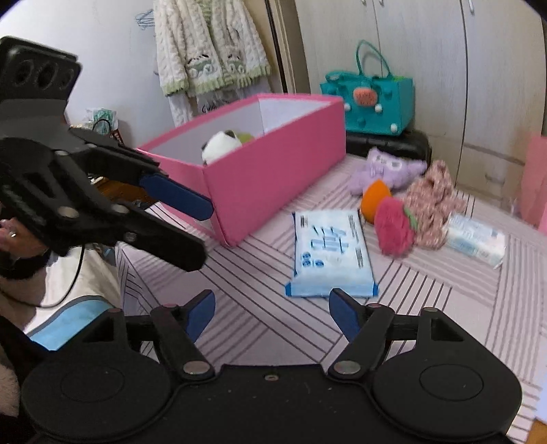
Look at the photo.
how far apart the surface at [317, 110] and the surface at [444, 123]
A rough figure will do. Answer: My estimate is 79 cm.
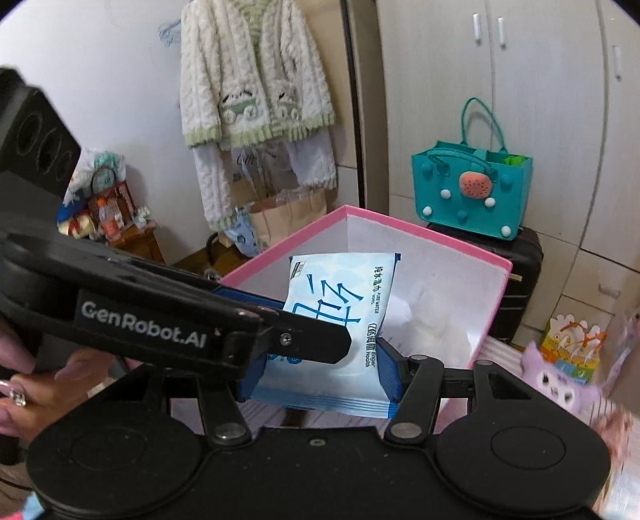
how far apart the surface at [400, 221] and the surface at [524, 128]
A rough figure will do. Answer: My estimate is 67 cm.
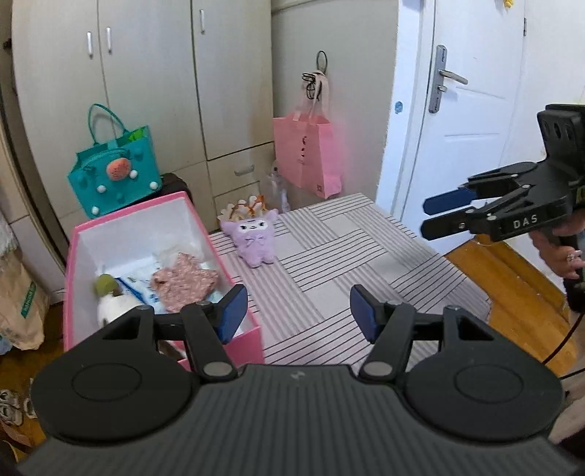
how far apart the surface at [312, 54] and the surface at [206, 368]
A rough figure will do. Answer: My estimate is 103 cm.
